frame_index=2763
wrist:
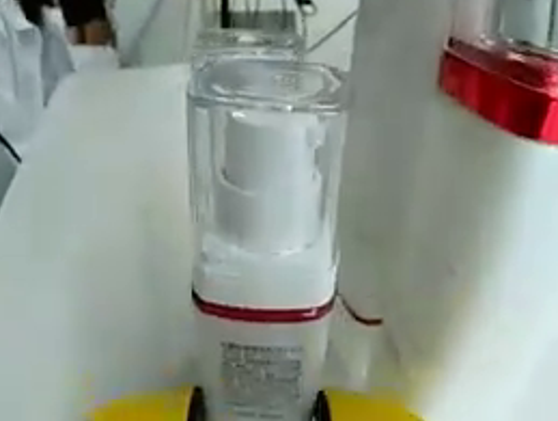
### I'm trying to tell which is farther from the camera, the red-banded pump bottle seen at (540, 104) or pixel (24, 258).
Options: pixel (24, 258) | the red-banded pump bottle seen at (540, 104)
pixel (24, 258)

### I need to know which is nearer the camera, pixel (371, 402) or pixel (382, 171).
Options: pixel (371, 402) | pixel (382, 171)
pixel (371, 402)

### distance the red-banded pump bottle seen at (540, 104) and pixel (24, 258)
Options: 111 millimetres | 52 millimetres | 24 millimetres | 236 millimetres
236 millimetres

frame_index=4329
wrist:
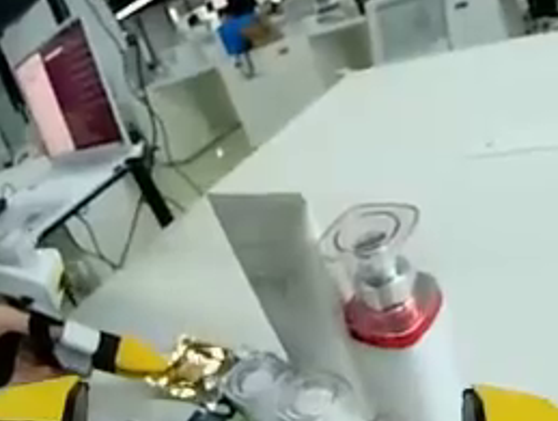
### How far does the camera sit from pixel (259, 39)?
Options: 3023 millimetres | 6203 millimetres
3023 millimetres

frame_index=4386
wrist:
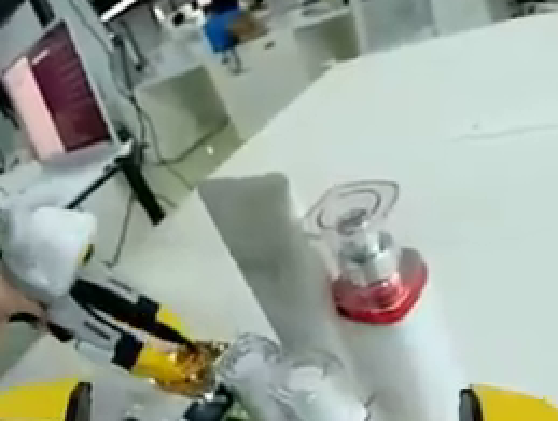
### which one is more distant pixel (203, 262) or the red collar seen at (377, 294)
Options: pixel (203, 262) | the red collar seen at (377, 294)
pixel (203, 262)

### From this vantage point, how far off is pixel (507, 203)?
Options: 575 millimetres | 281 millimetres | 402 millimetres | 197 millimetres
402 millimetres

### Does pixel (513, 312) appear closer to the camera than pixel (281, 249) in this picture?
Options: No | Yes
No

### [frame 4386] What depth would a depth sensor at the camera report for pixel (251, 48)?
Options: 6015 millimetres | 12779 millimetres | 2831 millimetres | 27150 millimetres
2831 millimetres

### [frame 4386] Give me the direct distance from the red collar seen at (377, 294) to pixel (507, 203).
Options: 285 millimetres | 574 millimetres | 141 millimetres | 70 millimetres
285 millimetres

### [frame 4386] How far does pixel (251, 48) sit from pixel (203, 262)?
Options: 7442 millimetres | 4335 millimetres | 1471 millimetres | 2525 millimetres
2525 millimetres

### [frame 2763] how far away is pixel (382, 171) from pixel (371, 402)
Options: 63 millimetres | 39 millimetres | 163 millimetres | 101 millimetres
63 millimetres

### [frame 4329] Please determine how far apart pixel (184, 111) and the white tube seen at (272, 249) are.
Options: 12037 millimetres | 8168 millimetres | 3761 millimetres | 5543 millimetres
3761 millimetres

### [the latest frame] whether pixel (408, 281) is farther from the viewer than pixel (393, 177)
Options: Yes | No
No

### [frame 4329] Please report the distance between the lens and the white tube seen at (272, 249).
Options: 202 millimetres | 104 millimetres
202 millimetres

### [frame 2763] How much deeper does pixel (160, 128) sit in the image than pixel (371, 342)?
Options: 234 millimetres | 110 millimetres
234 millimetres

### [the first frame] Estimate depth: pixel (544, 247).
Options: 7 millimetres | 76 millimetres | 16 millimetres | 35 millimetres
76 millimetres

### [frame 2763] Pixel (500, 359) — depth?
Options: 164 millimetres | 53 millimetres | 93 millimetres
93 millimetres

